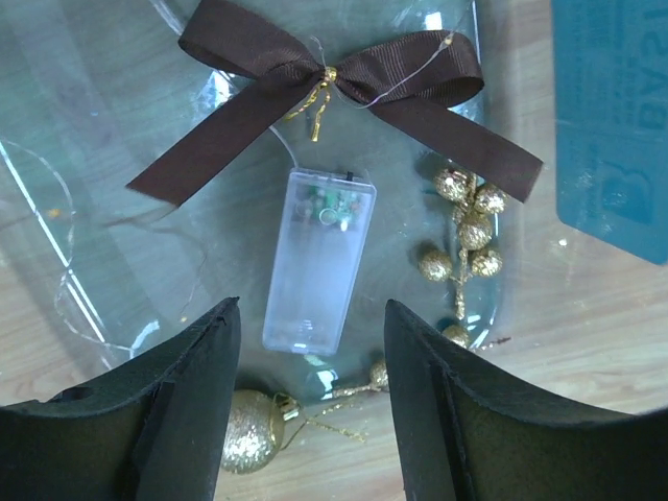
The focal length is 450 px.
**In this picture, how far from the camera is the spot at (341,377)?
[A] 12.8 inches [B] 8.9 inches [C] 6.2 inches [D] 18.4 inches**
B

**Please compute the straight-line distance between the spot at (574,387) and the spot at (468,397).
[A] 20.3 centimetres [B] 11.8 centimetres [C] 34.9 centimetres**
A

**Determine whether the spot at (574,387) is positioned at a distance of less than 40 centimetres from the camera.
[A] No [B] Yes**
B

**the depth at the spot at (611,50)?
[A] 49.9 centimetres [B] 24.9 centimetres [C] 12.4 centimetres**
C

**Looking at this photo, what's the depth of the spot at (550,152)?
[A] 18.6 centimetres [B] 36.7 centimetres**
A

